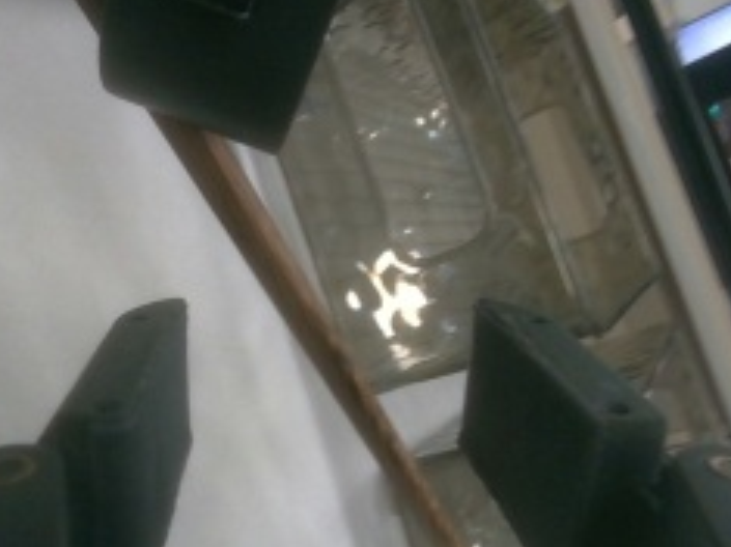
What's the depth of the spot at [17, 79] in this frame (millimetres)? 142 mm
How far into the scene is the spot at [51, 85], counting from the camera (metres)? 0.150 m
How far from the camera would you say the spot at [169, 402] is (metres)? 0.077 m
